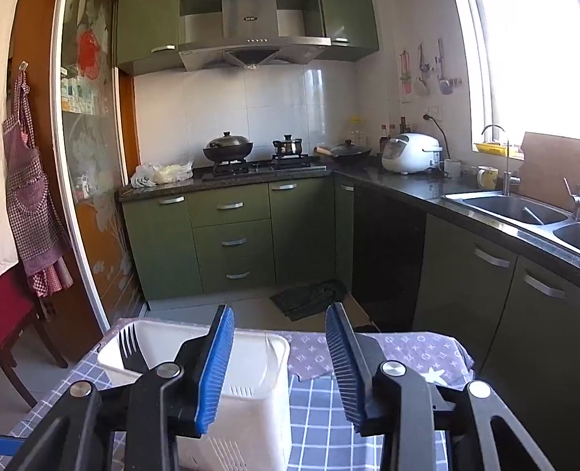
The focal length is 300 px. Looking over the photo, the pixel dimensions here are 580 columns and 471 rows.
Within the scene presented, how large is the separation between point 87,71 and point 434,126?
1.93 m

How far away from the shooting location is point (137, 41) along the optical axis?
1381 mm

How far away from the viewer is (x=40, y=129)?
84.2cm

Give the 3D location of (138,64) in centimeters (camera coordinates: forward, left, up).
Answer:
(151.4, 97.0, 112.6)

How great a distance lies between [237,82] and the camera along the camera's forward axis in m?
1.96

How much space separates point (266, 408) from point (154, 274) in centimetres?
177.7

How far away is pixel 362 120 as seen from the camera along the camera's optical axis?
7.093 ft

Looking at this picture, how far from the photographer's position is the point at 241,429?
16.9 cm

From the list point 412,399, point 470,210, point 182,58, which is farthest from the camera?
point 182,58

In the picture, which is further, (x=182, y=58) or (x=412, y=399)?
(x=182, y=58)

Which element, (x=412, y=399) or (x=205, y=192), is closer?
(x=412, y=399)

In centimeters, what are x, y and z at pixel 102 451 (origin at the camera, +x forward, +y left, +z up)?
(5.1, 4.9, -5.8)

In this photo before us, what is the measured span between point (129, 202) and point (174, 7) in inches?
50.62

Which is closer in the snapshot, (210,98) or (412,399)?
(412,399)

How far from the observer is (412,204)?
1.00 metres

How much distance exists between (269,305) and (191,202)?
79.9 centimetres

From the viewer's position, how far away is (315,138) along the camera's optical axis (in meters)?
2.21

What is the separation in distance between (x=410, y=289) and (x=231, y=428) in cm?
106.2

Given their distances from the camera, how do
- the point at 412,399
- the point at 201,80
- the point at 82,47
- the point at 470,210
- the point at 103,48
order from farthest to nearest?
the point at 201,80 > the point at 103,48 > the point at 82,47 > the point at 470,210 > the point at 412,399

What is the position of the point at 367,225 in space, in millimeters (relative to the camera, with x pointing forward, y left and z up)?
(1409, -376, 50)

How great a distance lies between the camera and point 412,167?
1.41 metres

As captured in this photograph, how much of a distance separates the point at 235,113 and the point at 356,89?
99.3 cm

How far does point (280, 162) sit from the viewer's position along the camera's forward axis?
1.90m
